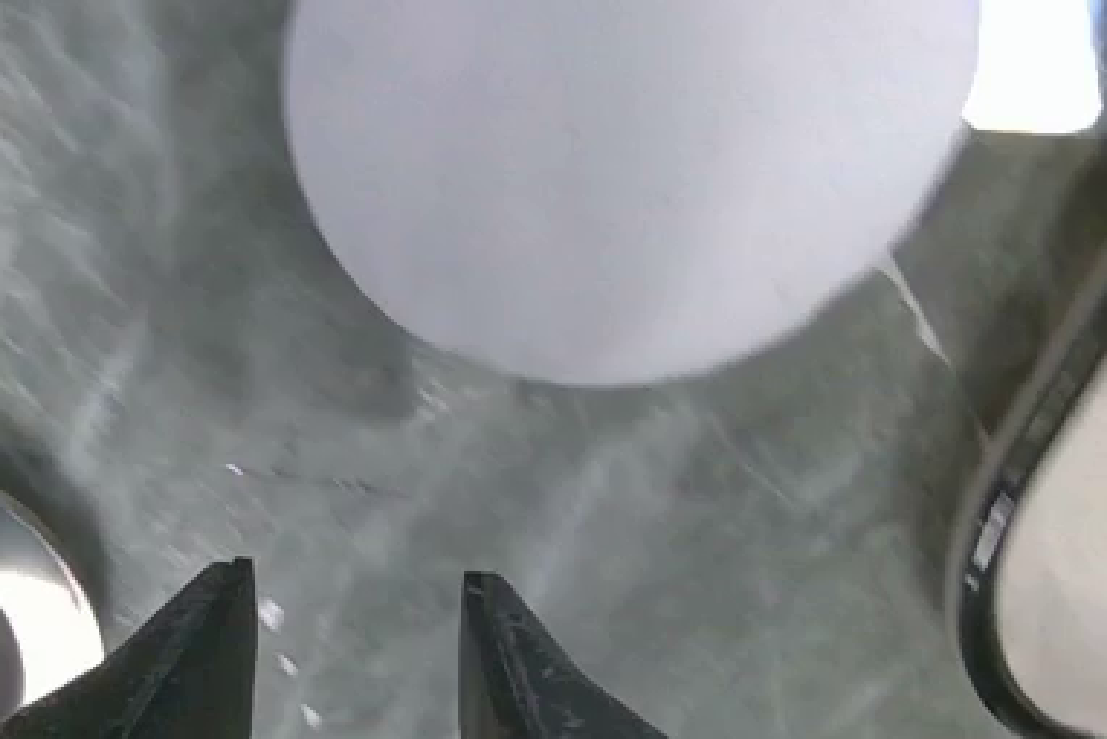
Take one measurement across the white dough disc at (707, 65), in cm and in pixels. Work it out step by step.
Real span ≈ 7.6 cm
Edge pixels: (285, 65), (972, 65)
Span in the image = 972 - 285 = 687 px
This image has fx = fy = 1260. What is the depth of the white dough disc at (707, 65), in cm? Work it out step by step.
Depth = focal length × real span / span in the image = 1260 × 7.6 / 687 = 13.9 cm
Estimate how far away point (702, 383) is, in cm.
17.8
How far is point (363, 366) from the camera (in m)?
0.169
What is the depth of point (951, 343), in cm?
18.1
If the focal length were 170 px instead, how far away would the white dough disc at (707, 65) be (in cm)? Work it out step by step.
Depth = focal length × real span / span in the image = 170 × 7.6 / 687 = 1.9 cm
